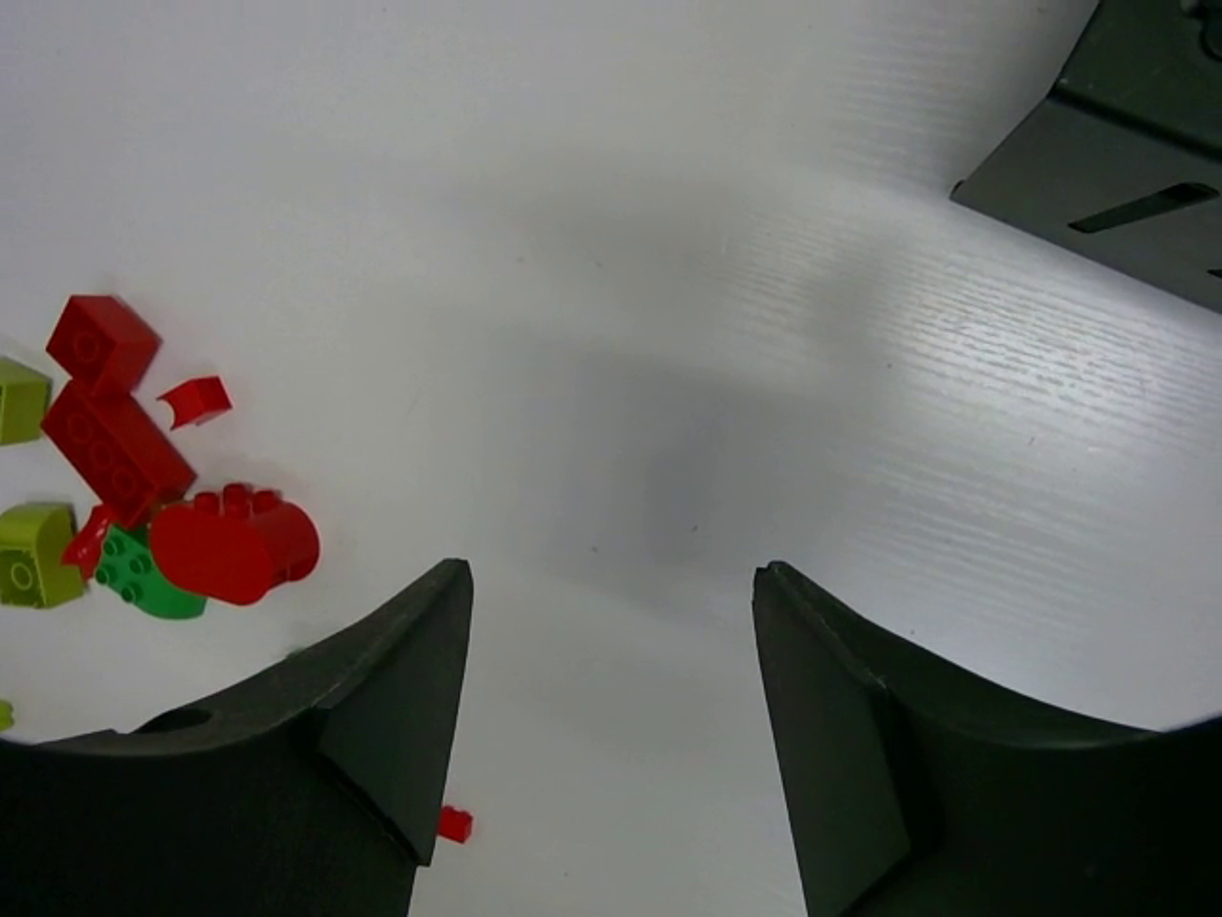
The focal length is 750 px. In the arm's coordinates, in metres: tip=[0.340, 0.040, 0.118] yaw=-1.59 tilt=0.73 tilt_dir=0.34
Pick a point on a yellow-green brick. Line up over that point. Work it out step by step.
Yellow-green brick: at (23, 386)
Spot straight below the gripper: (722, 463)
Error right in the image ≈ -0.325 m
Error up in the image ≈ 0.024 m
Image right, in the arm's axes = (cos(yaw), sin(yaw)) = (cos(-1.59), sin(-1.59)) = (-0.019, -1.000)
Image up, in the arm's axes = (-sin(yaw), cos(yaw)) = (1.000, -0.019)
Move = error right × image right + error up × image up = -0.325 × (-0.019, -1.000) + 0.024 × (1.000, -0.019) = (0.030, 0.325) m
Goal = tip + move = (0.340, 0.040) + (0.030, 0.325) = (0.370, 0.365) m
Length of the move = √(0.030² + 0.325²) = 0.326 m
Lined up before moving (within 0.02 m)? 0.326 ≥ 0.02, so no
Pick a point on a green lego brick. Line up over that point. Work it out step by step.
Green lego brick: at (35, 530)
Spot straight below the gripper: (722, 463)
Error right in the image ≈ -0.325 m
Error up in the image ≈ -0.044 m
Image right, in the arm's axes = (cos(yaw), sin(yaw)) = (cos(-1.59), sin(-1.59)) = (-0.019, -1.000)
Image up, in the arm's axes = (-sin(yaw), cos(yaw)) = (1.000, -0.019)
Move = error right × image right + error up × image up = -0.325 × (-0.019, -1.000) + (-0.044) × (1.000, -0.019) = (-0.038, 0.326) m
Goal = tip + move = (0.340, 0.040) + (-0.038, 0.326) = (0.302, 0.366) m
Length of the move = √((-0.038)² + 0.326²) = 0.328 m
Lined up before moving (within 0.02 m)? 0.328 ≥ 0.02, so no
